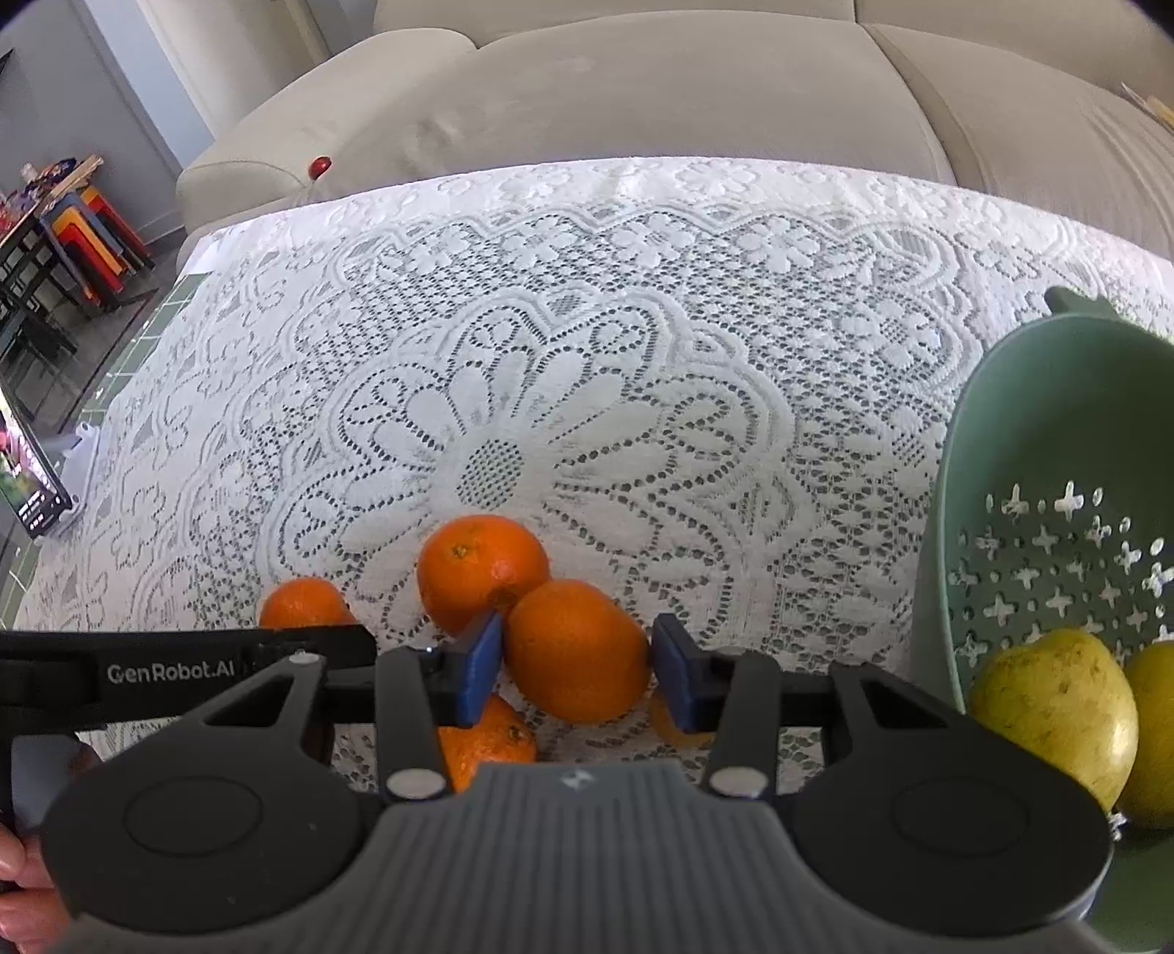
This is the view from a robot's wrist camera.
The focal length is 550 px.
To bring the green colander to the middle of the view, should the image content be dragged right or left? -> Left
If the arm must stay on the far side of the orange at pixel (577, 654) from the green colander, which side of the orange at pixel (577, 654) should it be on, left or right? -> Left
